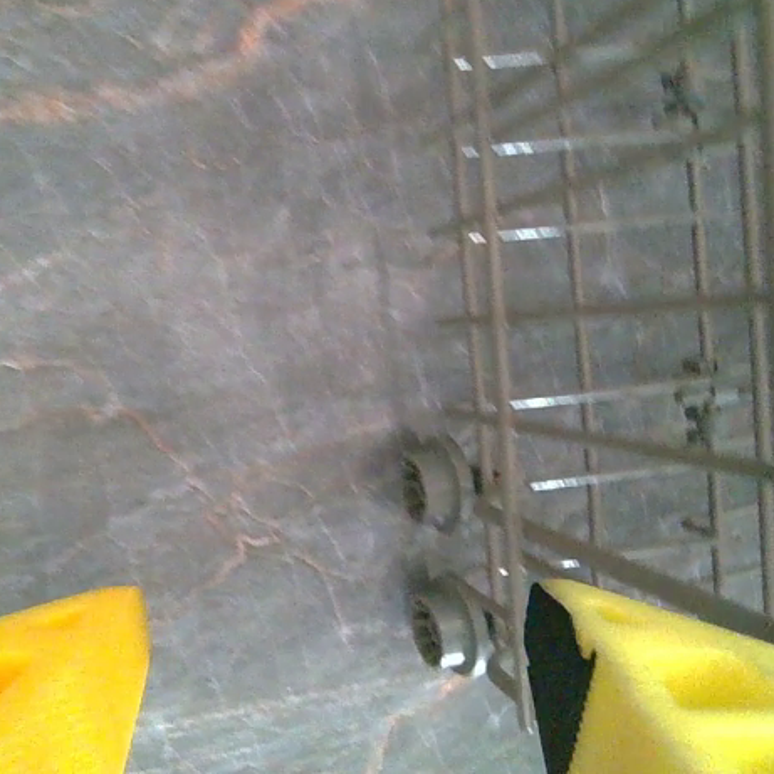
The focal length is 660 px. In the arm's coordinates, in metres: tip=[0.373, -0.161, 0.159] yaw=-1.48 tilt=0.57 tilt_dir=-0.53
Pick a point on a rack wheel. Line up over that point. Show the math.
Rack wheel: at (437, 475)
Spot straight below the gripper: (192, 475)
Offset right in the picture ~ 0.081 m
Offset up in the picture ~ -0.001 m
Picture right, in the arm's axes = (cos(yaw), sin(yaw)) = (cos(-1.48), sin(-1.48)) = (0.091, -0.996)
Picture up, in the arm's axes = (-sin(yaw), cos(yaw)) = (0.996, 0.091)
Move = offset right * picture right + offset up * picture up = 0.081 * (0.091, -0.996) + (-0.001) * (0.996, 0.091) = (0.006, -0.081) m
New position = tip + move = (0.373, -0.161) + (0.006, -0.081) = (0.379, -0.242) m
Distance to move = sqrt(0.006**2 + (-0.081)**2) = 0.081 m
Lined up before moving (within 0.02 m)? 0.081 >= 0.02, so no
